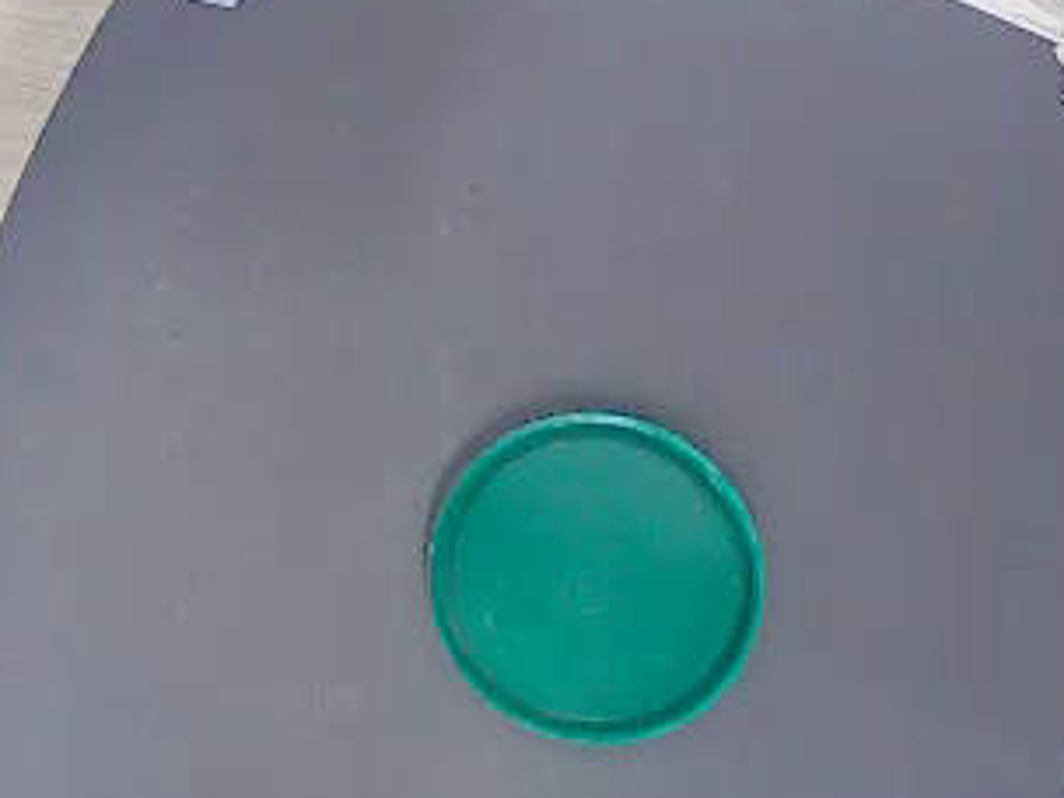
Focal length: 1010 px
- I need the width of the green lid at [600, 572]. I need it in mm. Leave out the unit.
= 86
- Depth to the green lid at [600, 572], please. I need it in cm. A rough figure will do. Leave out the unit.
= 26
